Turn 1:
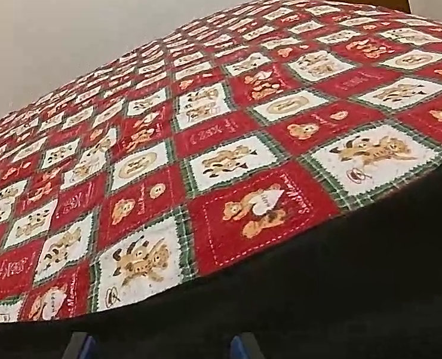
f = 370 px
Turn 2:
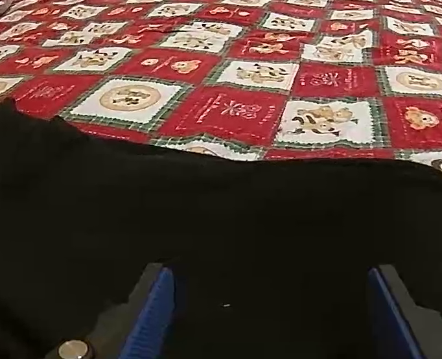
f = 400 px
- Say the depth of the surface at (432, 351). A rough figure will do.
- approximately 7 centimeters
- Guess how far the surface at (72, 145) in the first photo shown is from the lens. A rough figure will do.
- approximately 66 centimeters
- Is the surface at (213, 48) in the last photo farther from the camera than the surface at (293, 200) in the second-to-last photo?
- yes
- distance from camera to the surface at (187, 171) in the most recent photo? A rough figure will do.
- approximately 21 centimeters
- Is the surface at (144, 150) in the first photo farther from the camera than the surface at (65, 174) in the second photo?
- yes
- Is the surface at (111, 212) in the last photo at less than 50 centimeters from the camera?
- yes
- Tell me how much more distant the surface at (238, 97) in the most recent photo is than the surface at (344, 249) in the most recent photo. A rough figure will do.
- approximately 18 centimeters
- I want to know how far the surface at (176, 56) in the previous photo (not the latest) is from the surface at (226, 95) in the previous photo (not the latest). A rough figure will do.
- approximately 48 centimeters
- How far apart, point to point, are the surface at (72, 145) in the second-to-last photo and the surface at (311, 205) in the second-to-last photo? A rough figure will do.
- approximately 55 centimeters
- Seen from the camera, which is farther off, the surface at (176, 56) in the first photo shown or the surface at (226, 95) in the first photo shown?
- the surface at (176, 56) in the first photo shown
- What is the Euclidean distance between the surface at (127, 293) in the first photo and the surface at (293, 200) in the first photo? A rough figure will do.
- approximately 13 centimeters
